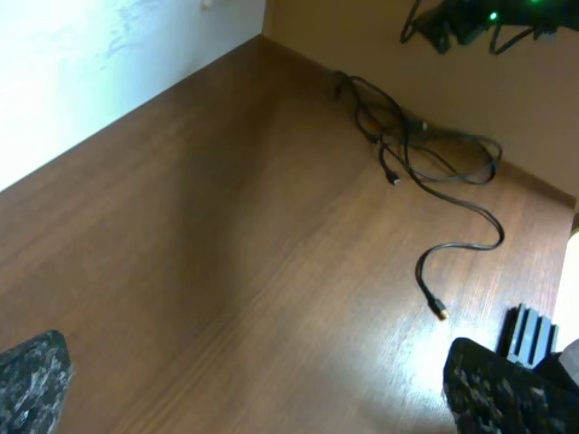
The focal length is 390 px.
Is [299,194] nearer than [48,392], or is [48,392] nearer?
[48,392]

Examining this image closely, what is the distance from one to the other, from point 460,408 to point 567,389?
42.4 cm

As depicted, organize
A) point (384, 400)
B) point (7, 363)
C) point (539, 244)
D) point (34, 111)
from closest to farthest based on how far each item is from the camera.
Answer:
1. point (7, 363)
2. point (384, 400)
3. point (34, 111)
4. point (539, 244)

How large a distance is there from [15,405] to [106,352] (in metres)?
0.458

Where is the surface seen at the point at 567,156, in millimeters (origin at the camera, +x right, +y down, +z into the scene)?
(543, -119, 796)

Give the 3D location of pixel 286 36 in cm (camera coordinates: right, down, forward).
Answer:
(-0.9, -44.6, 96.8)

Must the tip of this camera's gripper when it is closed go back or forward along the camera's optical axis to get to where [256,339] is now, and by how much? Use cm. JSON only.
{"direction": "forward", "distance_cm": 42.7}

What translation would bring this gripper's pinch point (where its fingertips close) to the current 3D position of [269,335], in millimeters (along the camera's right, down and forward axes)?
(-21, 127, 433)

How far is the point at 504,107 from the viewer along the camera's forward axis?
31.57 inches

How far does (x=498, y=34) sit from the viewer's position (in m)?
0.734

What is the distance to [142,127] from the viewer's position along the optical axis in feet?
2.352

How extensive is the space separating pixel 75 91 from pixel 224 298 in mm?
404

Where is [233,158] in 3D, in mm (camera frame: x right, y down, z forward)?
(-104, -107, 713)

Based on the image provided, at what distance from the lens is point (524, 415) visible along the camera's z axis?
0.073m

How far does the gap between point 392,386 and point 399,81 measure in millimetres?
648

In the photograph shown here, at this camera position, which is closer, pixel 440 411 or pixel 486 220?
pixel 440 411

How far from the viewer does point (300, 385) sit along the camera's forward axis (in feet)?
1.634

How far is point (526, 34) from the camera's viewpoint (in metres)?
0.698

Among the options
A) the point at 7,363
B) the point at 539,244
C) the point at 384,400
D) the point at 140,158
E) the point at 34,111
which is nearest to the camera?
the point at 7,363

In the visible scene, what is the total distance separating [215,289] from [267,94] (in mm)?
477

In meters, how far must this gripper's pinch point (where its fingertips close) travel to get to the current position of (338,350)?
0.472

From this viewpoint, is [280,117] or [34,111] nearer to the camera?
[34,111]

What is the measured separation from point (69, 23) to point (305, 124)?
1.481ft

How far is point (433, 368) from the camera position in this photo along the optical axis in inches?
21.67

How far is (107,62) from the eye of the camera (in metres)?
0.624

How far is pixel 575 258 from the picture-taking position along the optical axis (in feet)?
6.526

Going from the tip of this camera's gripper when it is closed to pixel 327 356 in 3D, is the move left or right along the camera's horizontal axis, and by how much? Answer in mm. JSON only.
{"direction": "right", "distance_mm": 57}
